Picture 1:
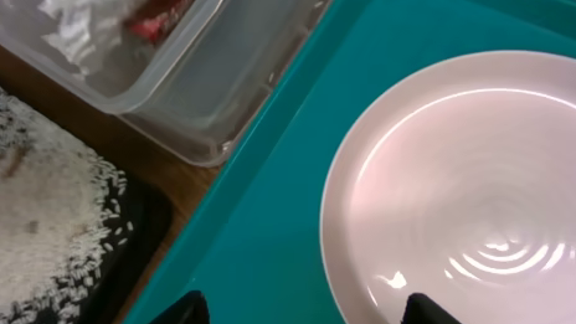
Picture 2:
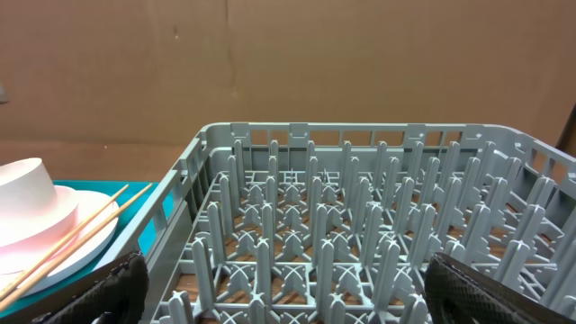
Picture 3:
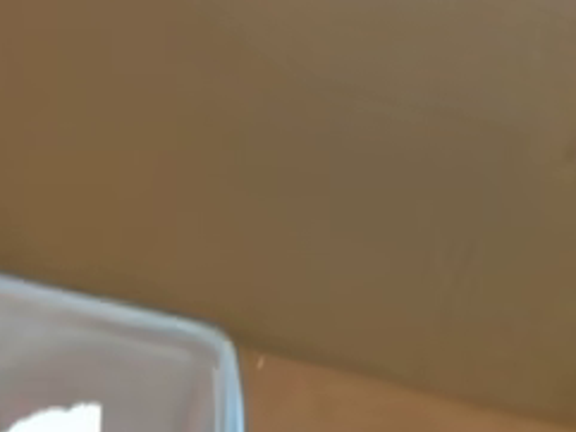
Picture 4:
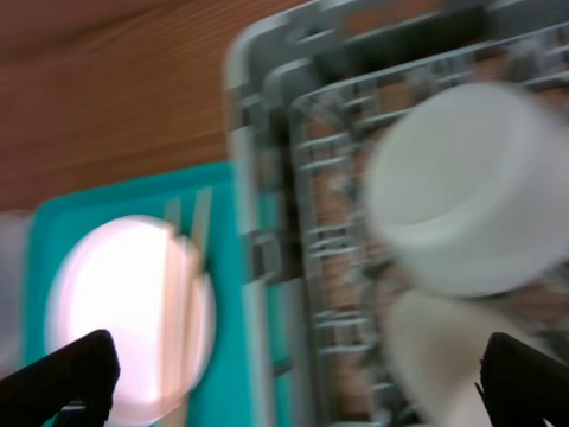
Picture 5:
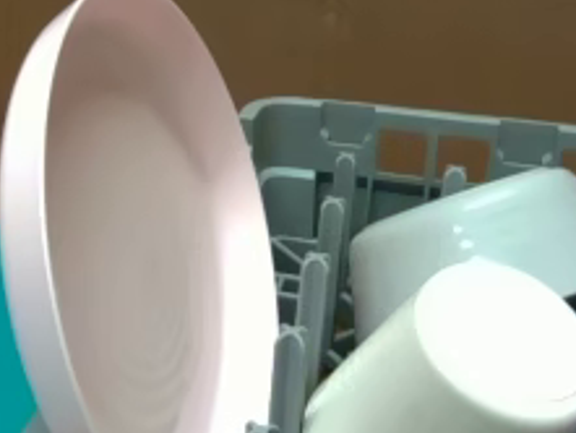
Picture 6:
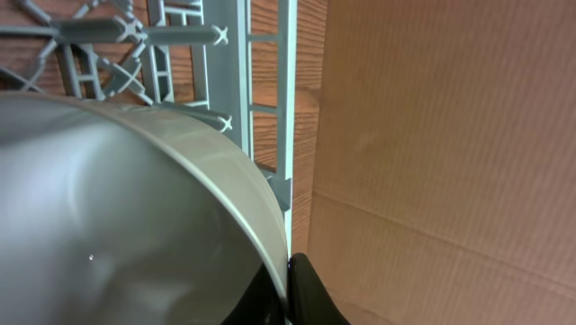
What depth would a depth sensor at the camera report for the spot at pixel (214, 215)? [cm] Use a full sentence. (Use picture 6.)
The spot at pixel (214, 215) has a depth from the camera of 13 centimetres.
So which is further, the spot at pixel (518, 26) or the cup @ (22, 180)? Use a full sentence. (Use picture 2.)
Given the spot at pixel (518, 26) and the cup @ (22, 180), the farther one from the lens is the spot at pixel (518, 26).
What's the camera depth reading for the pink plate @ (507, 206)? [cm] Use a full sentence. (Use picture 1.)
From the lens, the pink plate @ (507, 206) is about 21 centimetres away.
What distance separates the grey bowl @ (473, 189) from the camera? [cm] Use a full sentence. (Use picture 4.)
From the look of it, the grey bowl @ (473, 189) is 16 centimetres from the camera.
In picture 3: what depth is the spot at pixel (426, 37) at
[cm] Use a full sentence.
The photo places the spot at pixel (426, 37) at a depth of 58 centimetres.
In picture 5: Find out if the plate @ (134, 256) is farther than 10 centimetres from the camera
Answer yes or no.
Yes
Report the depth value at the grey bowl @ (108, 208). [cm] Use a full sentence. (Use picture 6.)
The grey bowl @ (108, 208) has a depth from the camera of 13 centimetres.
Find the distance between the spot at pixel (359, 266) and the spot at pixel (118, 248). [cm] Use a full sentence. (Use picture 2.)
Between the spot at pixel (359, 266) and the spot at pixel (118, 248), the distance is 23 centimetres.
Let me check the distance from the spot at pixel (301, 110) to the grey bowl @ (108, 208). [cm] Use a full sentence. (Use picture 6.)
The estimated distance from the grey bowl @ (108, 208) to the spot at pixel (301, 110) is 31 centimetres.
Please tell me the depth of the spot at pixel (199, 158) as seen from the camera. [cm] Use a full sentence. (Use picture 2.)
The camera sees the spot at pixel (199, 158) at a depth of 42 centimetres.
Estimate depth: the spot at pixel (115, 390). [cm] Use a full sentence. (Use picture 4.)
The photo places the spot at pixel (115, 390) at a depth of 37 centimetres.
